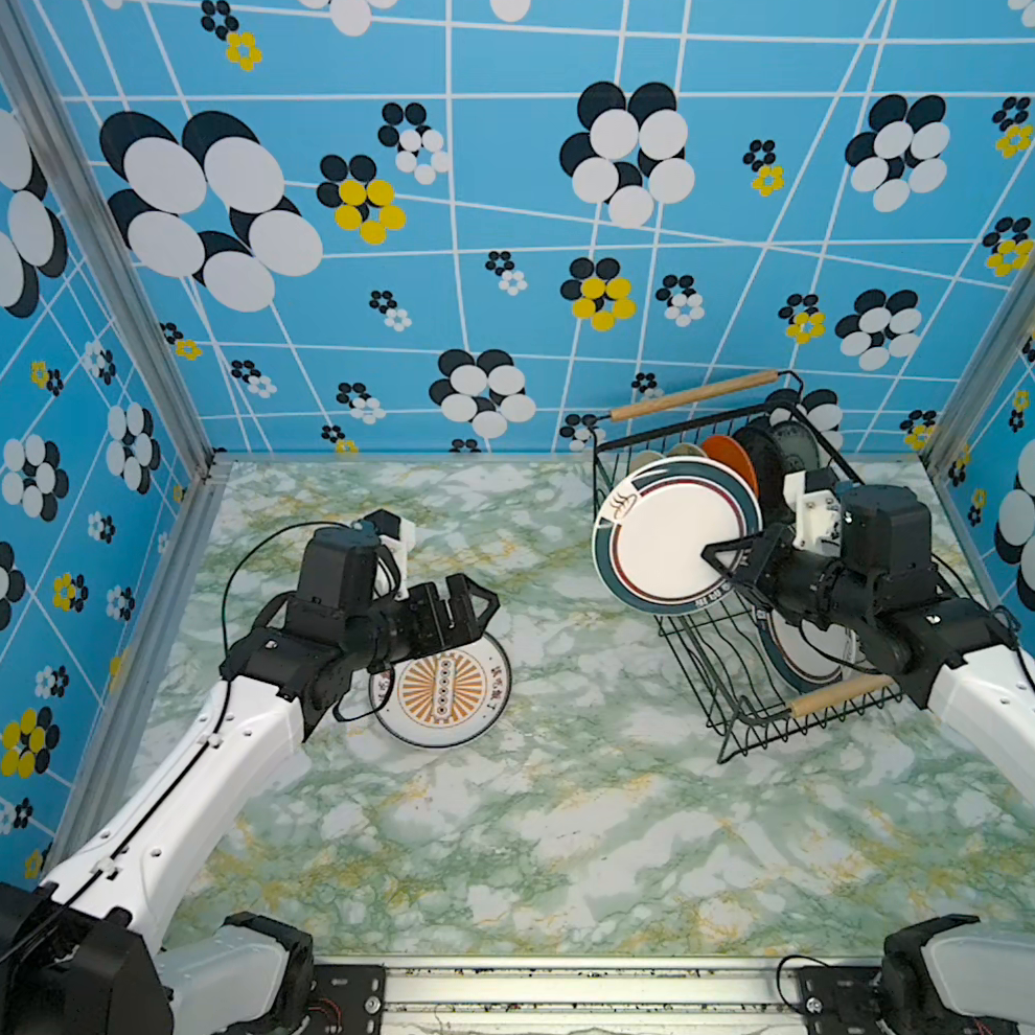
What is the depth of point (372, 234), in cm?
97.5
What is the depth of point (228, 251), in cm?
99.0
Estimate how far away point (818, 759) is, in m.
0.915
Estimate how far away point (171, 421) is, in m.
1.190
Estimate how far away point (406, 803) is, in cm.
88.7
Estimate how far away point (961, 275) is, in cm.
102.0
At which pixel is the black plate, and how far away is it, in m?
(760, 442), 1.039 m
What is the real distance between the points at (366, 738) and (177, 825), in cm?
48.0
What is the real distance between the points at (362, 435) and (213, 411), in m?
0.228
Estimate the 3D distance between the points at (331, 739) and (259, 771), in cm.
41.9
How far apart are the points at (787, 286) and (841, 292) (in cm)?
7.3
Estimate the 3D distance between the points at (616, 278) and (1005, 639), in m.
0.673
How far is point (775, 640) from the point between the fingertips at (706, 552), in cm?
26.3
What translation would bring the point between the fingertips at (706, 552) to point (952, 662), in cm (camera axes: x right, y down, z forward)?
11.4, 6.9, -25.4
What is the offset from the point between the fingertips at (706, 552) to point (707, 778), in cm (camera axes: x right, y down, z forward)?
2.6, 26.9, 10.4
